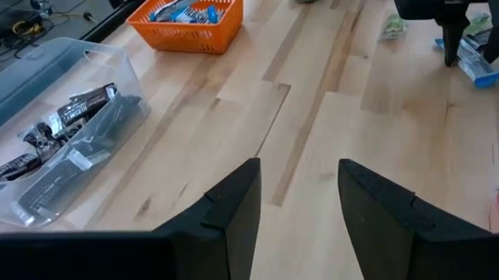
- How should I move, left or right, to get my gripper in line with the orange basket located at (x=172, y=36)?
(a) right (b) left
- b
- I want to know how far the orange basket located at (x=172, y=36) is from the camera.
(a) 42.0 cm (b) 65.0 cm (c) 100.6 cm
- a
- Where does the orange basket located at (x=172, y=36) lie vertically with respect to the gripper's line of approach, according to the wrist camera?
(a) 2.5 cm down (b) 2.5 cm up
- b
